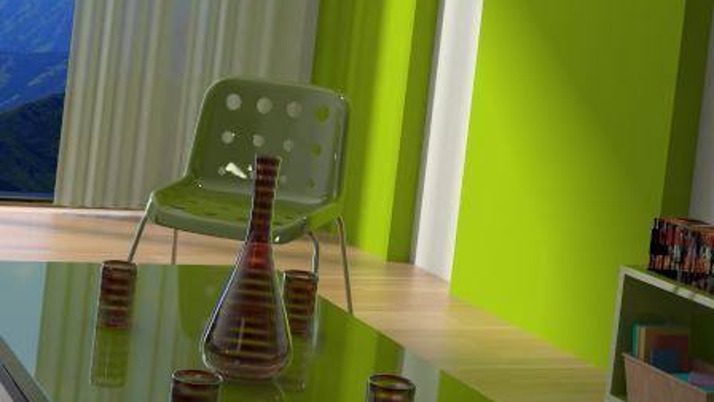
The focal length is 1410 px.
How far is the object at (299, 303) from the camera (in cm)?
290.3
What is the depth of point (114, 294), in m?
2.76
